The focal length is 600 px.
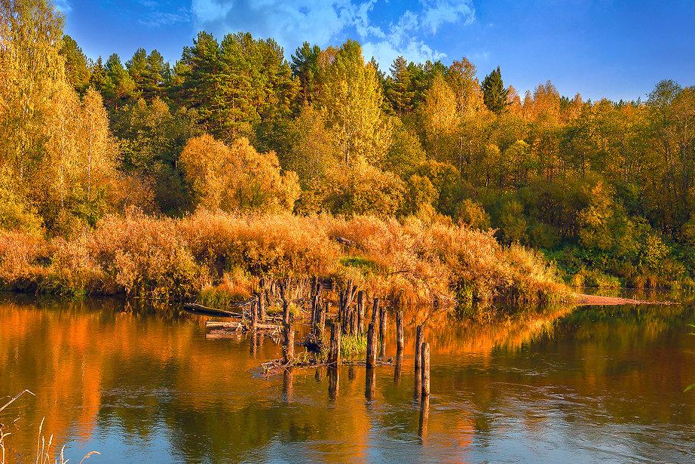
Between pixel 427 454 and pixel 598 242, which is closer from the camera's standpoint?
pixel 427 454

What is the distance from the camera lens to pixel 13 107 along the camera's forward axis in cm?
4234

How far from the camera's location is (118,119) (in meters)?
59.8

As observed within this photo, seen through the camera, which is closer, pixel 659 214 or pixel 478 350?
pixel 478 350

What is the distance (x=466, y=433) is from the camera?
1200 centimetres

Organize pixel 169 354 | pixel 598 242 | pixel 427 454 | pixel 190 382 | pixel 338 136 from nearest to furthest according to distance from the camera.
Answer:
pixel 427 454 < pixel 190 382 < pixel 169 354 < pixel 598 242 < pixel 338 136

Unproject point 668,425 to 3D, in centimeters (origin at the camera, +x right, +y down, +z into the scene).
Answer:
(691, 417, 1288)

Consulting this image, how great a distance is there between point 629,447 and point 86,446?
10183 millimetres

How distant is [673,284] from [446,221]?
611 inches

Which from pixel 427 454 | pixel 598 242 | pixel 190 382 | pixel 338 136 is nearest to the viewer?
pixel 427 454

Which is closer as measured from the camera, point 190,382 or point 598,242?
point 190,382

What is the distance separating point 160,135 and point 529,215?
112ft

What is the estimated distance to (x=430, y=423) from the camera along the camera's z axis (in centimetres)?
1248

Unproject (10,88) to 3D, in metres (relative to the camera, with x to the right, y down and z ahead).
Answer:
(-23.90, -10.14, 42.78)

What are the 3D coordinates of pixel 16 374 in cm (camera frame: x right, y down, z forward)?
(-844, 363, 1521)

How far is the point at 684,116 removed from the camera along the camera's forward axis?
4569 cm

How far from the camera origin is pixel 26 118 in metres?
42.2

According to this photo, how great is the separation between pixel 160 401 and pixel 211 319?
11184 millimetres

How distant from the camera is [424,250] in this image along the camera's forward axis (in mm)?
32340

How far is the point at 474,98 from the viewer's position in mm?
63880

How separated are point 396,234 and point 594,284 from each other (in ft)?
54.0

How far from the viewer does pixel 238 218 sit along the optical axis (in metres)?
34.0

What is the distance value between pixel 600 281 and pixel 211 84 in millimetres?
43860
